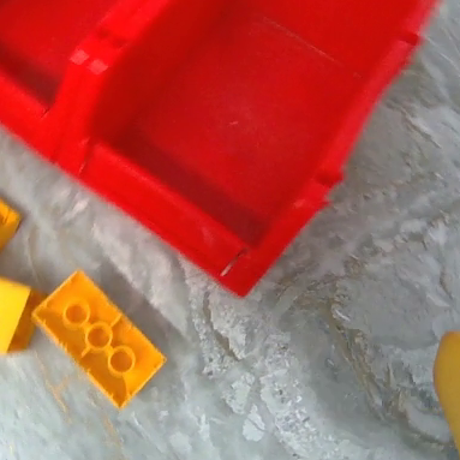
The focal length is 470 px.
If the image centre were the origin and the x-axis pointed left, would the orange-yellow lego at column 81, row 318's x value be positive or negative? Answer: positive
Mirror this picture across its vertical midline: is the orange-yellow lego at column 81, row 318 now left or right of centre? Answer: right
